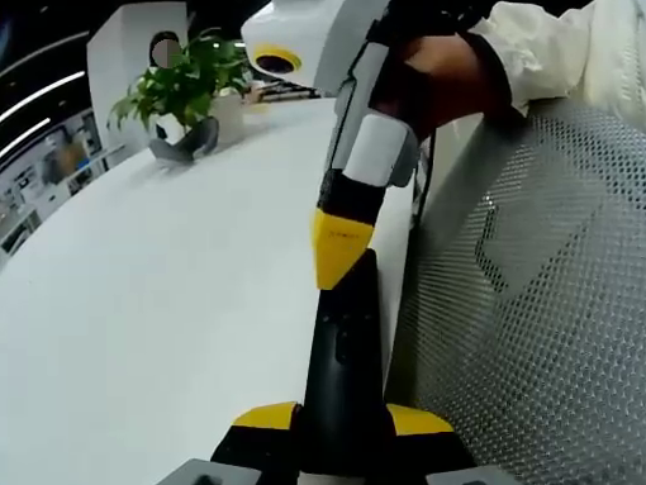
Operator: Distance from camera to the potted plant at column 186, row 77: does it exceed 30 cm?
Robot: yes
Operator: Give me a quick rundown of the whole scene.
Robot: A gripper with yellow-and-black fingers is holding a slim black object with buttons over a white surface. Another yellow-tipped gripper tool reaches in from above, near a hand, with a perforated metal mesh on the right. A leafy plant sits at the far side, with a dim indoor space and bright strip lights behind it.
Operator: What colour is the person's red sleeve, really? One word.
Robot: White
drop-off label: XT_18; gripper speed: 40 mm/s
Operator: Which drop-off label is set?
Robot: The drop-off label is XT_18.
Operator: From the camera, how far is the point at column 142, row 326? (in cm) A rough figure will do.
Robot: about 17 cm
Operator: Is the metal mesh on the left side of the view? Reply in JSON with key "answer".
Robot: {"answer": "no"}
